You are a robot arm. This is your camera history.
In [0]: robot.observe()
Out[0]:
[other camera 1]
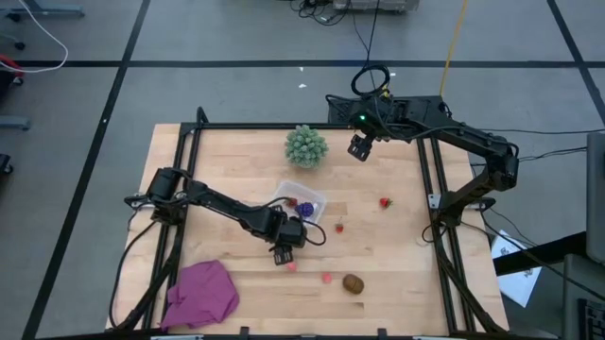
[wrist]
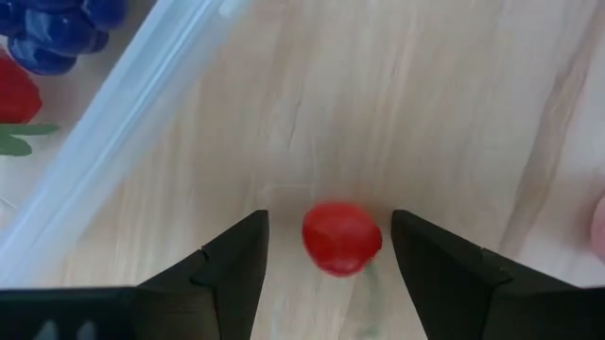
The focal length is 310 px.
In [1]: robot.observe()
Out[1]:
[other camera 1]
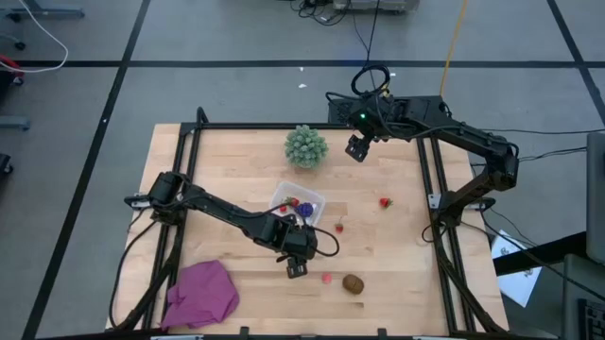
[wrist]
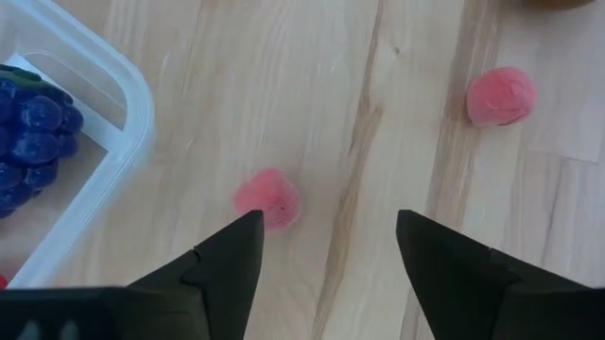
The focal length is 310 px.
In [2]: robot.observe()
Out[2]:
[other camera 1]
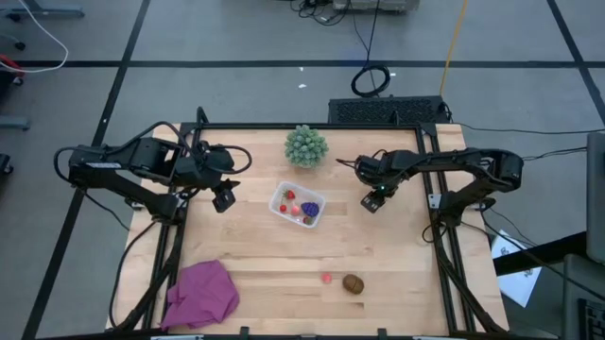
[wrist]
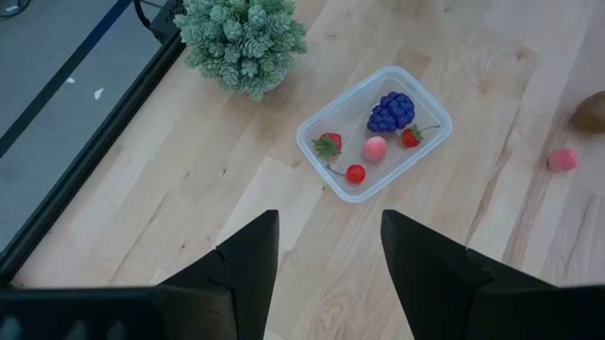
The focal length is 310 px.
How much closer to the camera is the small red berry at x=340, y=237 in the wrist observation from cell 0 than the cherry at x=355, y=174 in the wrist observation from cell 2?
29.0 cm
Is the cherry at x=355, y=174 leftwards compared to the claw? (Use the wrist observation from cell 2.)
no
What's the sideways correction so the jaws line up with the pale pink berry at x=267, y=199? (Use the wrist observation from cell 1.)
2.9 cm to the left
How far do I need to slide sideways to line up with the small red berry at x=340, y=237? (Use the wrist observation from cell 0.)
0.2 cm to the right
